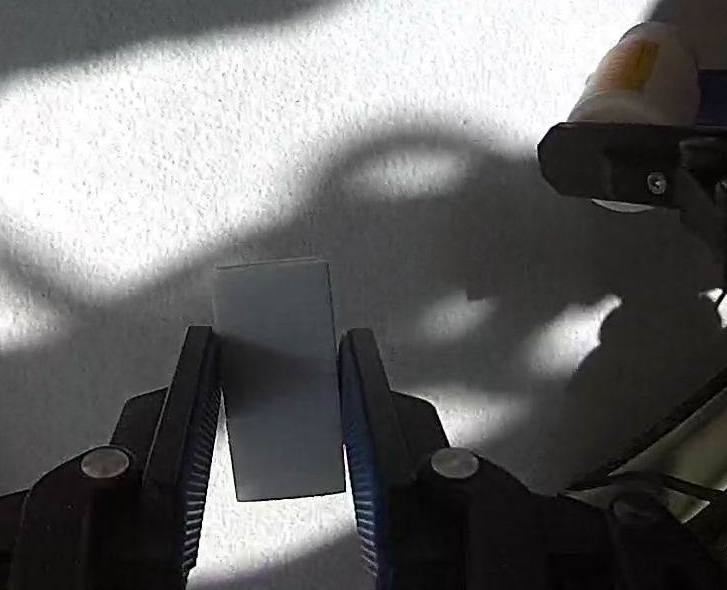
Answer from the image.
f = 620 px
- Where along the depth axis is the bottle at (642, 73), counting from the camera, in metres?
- 0.14 m
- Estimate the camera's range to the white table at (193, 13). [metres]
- 0.21 m
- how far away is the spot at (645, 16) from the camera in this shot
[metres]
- 0.30 m
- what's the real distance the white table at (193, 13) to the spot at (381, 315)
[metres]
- 0.14 m
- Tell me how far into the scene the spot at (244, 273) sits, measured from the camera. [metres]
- 0.12 m
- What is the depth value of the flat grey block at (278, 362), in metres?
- 0.12 m
